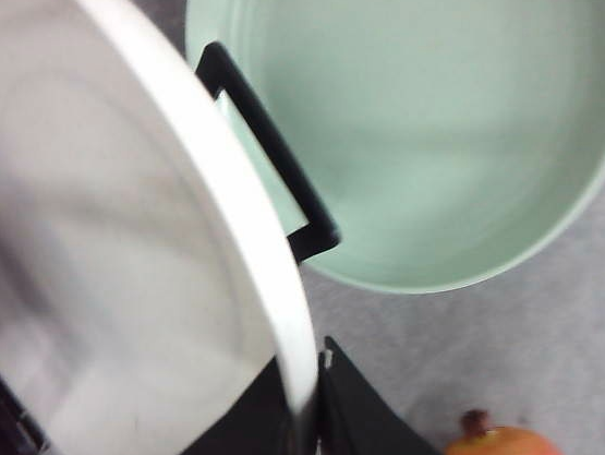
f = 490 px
[request] Calculate the distance from the point at x=7, y=227 to the white plate at x=111, y=304. (Unit: centimetres)
[reply] Roughly 5 cm.
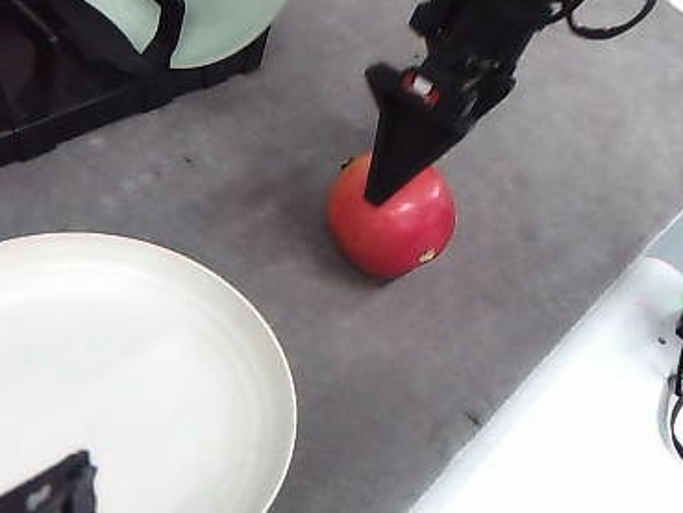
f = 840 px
[request] Calculate the distance from the point at x=45, y=152 to the table at x=213, y=184. (Unit: centimetres)
[reply] Roughly 10 cm.
